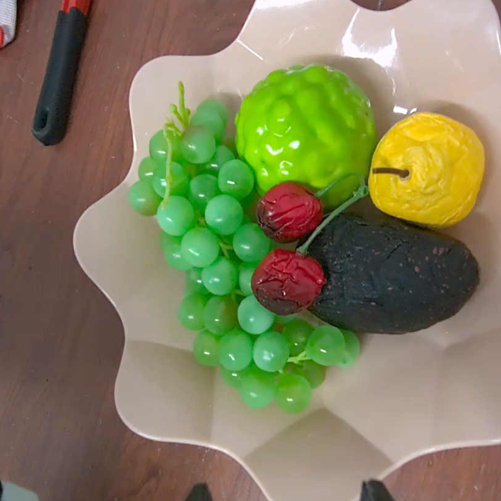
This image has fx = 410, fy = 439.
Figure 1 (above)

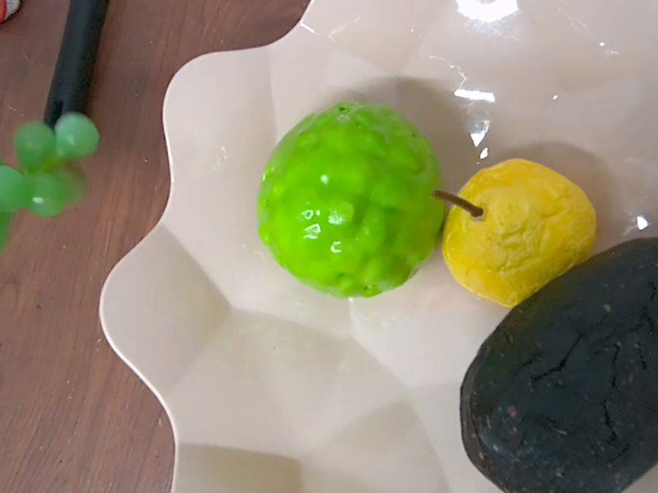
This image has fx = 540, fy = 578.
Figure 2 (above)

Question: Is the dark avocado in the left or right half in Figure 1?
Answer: right

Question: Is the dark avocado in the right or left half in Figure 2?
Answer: right

